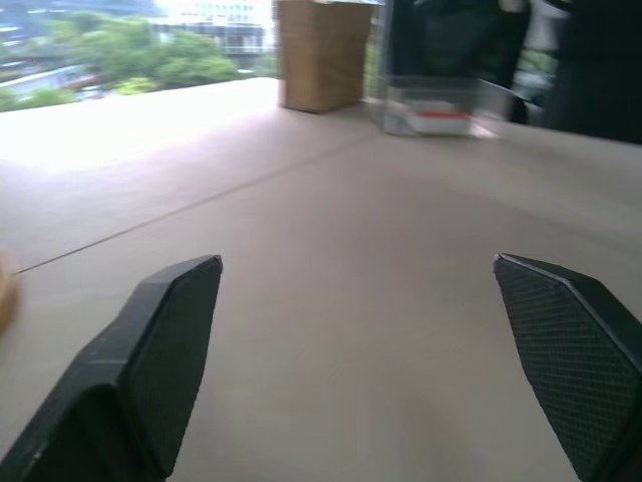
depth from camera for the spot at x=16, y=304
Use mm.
Close to 199 millimeters.
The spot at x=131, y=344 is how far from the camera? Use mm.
Its depth is about 61 millimeters.
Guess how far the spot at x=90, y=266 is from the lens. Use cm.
About 23.2 centimeters from the camera.
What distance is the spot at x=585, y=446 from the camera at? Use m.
About 0.066 meters.
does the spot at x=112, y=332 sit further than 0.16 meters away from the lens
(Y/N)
N.
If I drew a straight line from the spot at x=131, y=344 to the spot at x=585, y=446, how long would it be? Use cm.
roughly 7.7 centimeters
